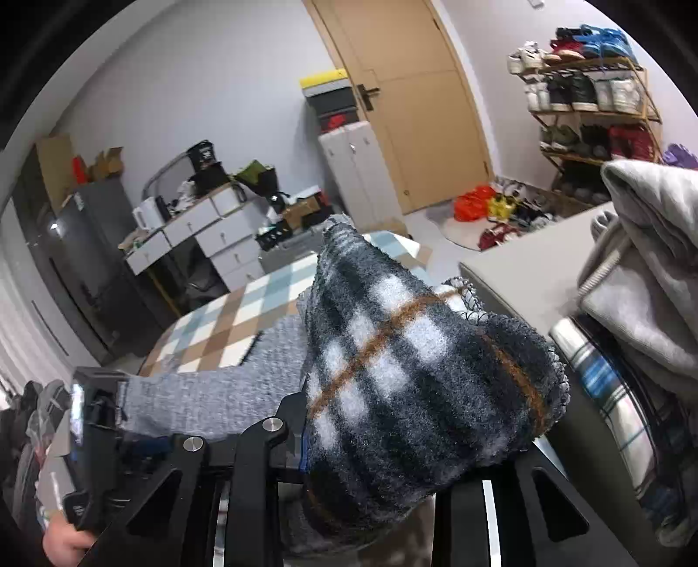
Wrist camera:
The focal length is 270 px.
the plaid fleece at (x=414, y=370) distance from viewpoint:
0.06 m
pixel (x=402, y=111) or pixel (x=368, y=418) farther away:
pixel (x=402, y=111)
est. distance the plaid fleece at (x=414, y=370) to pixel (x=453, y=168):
2.03 m
